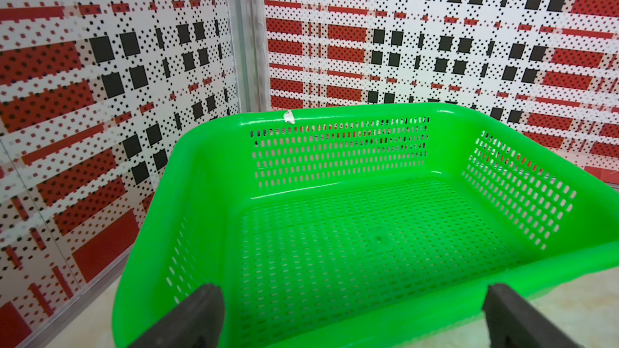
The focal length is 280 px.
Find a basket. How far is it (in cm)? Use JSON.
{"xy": [352, 219], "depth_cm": 33.1}
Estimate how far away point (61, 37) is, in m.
0.246
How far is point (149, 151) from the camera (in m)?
0.351
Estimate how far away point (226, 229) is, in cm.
29.8
